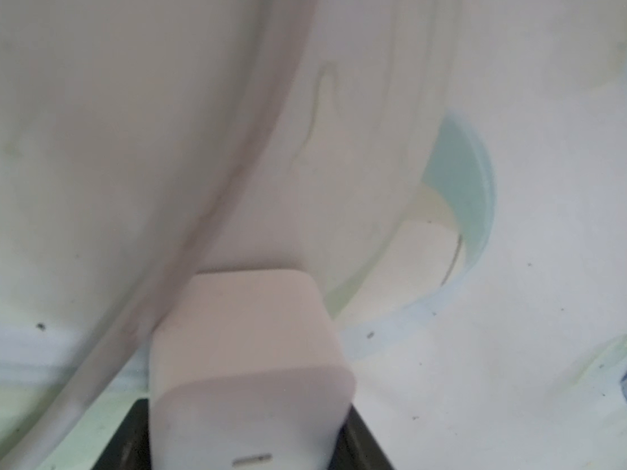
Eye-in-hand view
Please compare point <213, 70> and point <341, 209> and say which is nearer to the camera.

The closer one is point <213, 70>.

Camera-to-white power strip located at <241, 342> range? Answer in cm.

7.4 cm.

What depth does the camera see point <271, 374> at? Answer in cm.

The camera is 7.1 cm from point <271, 374>.

Point <81, 210> — depth? Answer in cm.

6.3 cm or so.

